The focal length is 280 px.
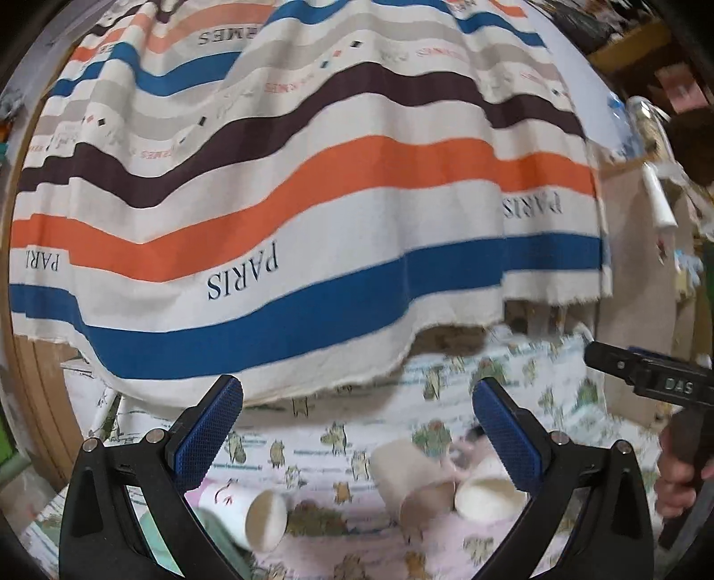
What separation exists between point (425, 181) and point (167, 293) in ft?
1.25

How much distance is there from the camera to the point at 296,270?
0.27m

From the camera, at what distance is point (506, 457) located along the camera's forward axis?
0.237 ft

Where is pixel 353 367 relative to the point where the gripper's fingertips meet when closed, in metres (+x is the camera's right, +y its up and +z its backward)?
(-0.002, -0.035, -0.141)

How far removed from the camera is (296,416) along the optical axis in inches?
14.31

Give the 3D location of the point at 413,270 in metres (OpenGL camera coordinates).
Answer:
(0.072, 0.034, -0.338)

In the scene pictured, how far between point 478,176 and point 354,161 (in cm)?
17.0

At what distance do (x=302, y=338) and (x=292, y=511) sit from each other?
0.739 feet

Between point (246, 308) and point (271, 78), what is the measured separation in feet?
1.11

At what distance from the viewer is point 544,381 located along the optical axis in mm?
408

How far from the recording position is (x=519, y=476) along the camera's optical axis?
6.1 cm

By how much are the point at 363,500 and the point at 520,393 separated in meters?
0.32

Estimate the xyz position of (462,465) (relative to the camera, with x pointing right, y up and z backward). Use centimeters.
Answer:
(12.0, -18.7, -24.8)

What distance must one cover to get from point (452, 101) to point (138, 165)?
1.697ft

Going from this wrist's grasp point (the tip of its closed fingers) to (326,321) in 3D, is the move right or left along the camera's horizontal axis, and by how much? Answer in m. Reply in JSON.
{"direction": "left", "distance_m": 0.028}

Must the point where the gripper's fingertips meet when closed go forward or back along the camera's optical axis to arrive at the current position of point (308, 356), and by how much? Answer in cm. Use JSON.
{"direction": "forward", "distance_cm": 13.4}

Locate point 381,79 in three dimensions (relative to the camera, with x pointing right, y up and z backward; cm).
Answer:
(3.3, 28.6, -27.5)

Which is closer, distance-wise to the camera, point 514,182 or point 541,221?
point 541,221

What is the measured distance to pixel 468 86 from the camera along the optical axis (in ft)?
1.01

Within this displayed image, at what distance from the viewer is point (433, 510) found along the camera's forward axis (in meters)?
0.25

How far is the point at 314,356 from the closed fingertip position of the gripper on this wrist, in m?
0.14

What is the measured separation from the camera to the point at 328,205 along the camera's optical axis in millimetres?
266

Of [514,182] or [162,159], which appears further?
[514,182]

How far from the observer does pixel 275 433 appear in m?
0.36

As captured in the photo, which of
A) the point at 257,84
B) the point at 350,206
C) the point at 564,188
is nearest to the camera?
the point at 350,206

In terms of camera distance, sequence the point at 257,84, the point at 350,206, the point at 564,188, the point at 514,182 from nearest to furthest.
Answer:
the point at 350,206, the point at 257,84, the point at 564,188, the point at 514,182

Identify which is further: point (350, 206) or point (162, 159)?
point (162, 159)
